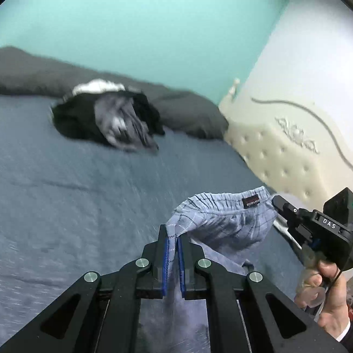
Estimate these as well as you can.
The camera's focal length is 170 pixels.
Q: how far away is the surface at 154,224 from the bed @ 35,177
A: Estimated: 27.9cm.
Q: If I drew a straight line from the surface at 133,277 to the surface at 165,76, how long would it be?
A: That's roughly 124.8cm.
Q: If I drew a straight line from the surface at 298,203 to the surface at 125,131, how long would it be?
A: Close to 74.4cm.
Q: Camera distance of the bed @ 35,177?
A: Somewhere near 25.7cm.
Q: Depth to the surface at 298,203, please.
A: The surface at 298,203 sits about 57.6cm away.
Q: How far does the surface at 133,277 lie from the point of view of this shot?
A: Looks like 6.2cm.
